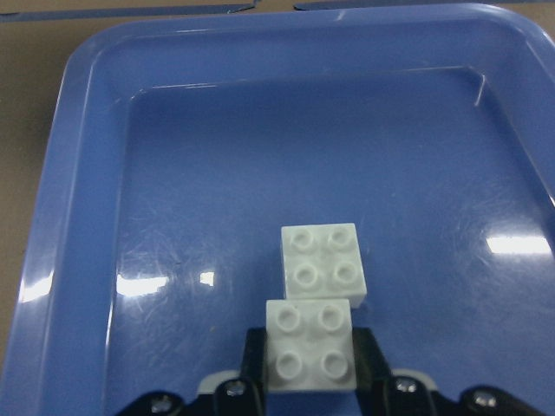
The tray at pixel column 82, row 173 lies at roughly 178 millimeters from the camera.
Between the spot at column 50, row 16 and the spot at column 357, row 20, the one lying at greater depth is the spot at column 50, row 16.
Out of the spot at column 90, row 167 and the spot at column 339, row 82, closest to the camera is the spot at column 90, row 167.
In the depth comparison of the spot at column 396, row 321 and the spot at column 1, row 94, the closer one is the spot at column 396, row 321.
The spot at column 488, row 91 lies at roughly 247 millimeters from the camera.
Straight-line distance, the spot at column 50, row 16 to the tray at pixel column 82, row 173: 174 millimeters.
